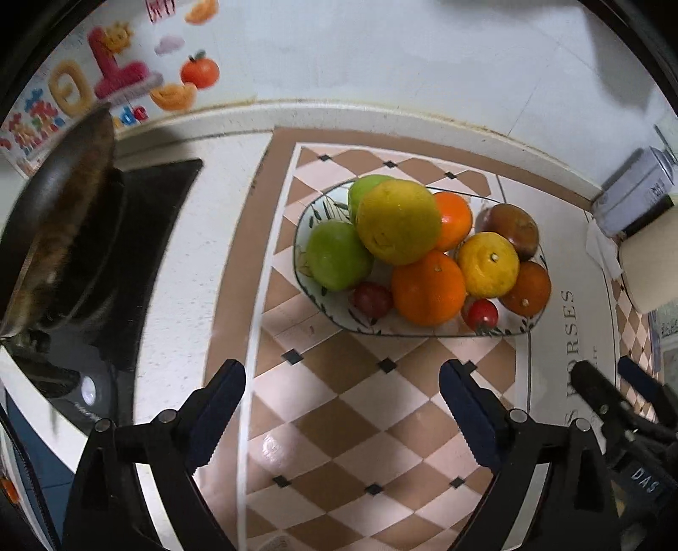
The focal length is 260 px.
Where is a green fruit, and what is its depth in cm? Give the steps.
Position in the image: (340, 261)
Edge pixels: (317, 225), (353, 285)
Apparent span = √((353 − 317)² + (285 − 225)²) = 70 px
Real span ≈ 5.6 cm
Depth = focal length × real span ÷ apparent span = 260 × 5.6 ÷ 70 = 20.8 cm
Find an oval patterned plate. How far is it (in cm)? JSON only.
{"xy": [330, 205], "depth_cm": 24.8}
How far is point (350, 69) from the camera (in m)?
0.231
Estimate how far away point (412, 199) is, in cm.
15.8
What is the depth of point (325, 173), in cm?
28.8
